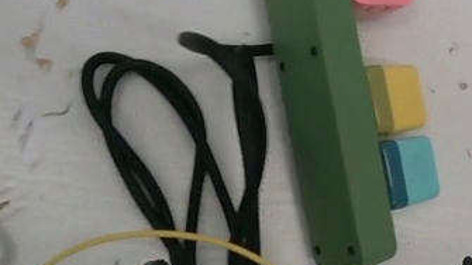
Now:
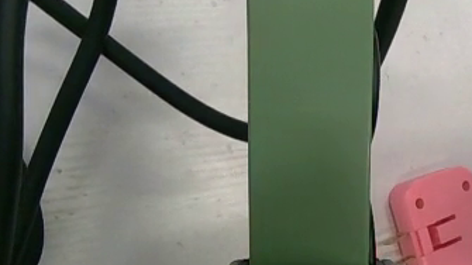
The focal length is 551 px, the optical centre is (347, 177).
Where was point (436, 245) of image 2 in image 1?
out of view
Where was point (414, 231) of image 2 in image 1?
out of view
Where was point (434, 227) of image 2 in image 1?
out of view
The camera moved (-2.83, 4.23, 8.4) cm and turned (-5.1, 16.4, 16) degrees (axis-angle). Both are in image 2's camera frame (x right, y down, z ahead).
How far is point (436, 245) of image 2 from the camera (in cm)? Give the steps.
In image 1: out of view, so can't triangulate
Estimated depth ≈ 29.7 cm
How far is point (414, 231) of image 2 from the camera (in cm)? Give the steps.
In image 1: out of view, so can't triangulate
Estimated depth ≈ 29.2 cm
